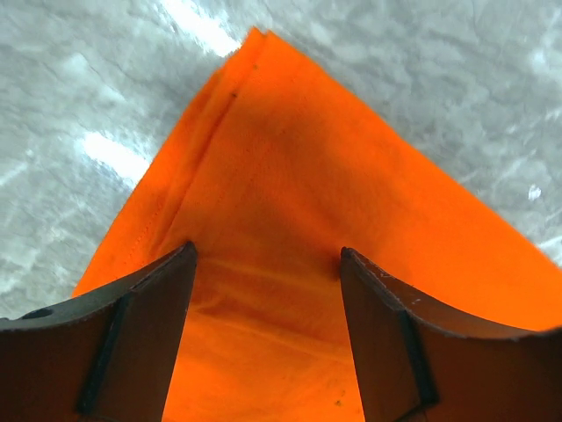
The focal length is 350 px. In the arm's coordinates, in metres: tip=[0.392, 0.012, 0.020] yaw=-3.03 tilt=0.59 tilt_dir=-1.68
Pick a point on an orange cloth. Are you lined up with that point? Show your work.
Orange cloth: pixel (277, 171)
Where the gripper would land: (265, 249)
Offset right in the picture ≈ 0.005 m
Offset up in the picture ≈ 0.036 m
Picture right, in the arm's axes = (cos(yaw), sin(yaw)) = (cos(-3.03), sin(-3.03)) = (-0.994, -0.111)
Picture up, in the arm's axes = (-sin(yaw), cos(yaw)) = (0.111, -0.994)
Move = offset right × picture right + offset up × picture up = 0.005 × (-0.994, -0.111) + 0.036 × (0.111, -0.994) = (-0.001, -0.036) m
Goal = tip + move = (0.392, 0.012) + (-0.001, -0.036) = (0.391, -0.024) m
Length of the move = √((-0.001)² + (-0.036)²) = 0.036 m
Lined up (within 0.02 m)? 0.036 ≥ 0.02, so no
